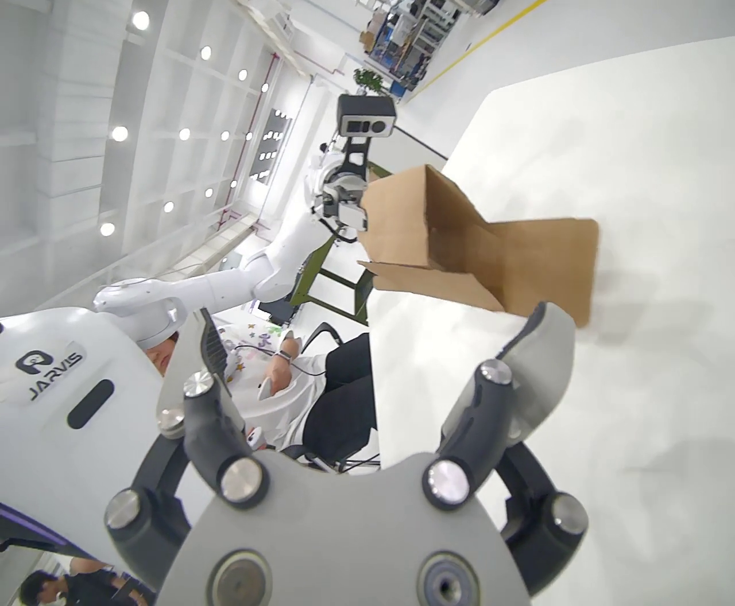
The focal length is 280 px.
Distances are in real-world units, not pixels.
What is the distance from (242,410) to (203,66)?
591.4 cm

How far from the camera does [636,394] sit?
0.165 m

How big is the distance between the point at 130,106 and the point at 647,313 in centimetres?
571.1

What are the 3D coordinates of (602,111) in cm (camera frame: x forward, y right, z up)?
(27.4, 26.2, 19.3)

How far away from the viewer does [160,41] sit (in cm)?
349.7

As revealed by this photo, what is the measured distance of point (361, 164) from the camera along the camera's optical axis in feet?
1.291

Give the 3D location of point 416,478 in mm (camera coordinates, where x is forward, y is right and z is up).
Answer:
(59, 12, -43)

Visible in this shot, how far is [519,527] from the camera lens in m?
0.066

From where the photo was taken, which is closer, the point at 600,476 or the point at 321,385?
the point at 600,476

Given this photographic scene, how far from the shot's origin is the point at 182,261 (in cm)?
583.0

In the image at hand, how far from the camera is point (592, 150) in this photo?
272mm

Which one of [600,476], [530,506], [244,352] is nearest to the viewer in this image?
[530,506]

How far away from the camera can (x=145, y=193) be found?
4.510 meters

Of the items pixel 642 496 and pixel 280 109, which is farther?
pixel 280 109

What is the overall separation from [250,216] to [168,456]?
7.456m

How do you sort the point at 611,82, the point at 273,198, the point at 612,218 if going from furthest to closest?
the point at 273,198
the point at 611,82
the point at 612,218

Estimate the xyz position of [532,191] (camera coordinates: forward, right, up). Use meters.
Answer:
(0.337, 0.216, 0.122)

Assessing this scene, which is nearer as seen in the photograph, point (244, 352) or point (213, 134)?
point (244, 352)

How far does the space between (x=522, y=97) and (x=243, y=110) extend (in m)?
7.072

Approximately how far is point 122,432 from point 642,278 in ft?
1.881

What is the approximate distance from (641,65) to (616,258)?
21.8cm

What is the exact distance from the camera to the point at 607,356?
0.629 feet

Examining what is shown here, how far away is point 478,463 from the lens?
0.202ft
